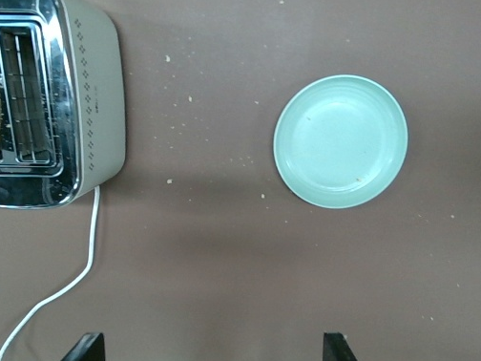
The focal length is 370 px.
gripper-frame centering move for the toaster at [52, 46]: Left 17.9 cm and up 19.9 cm.
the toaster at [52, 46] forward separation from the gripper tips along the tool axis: 22.4 cm.
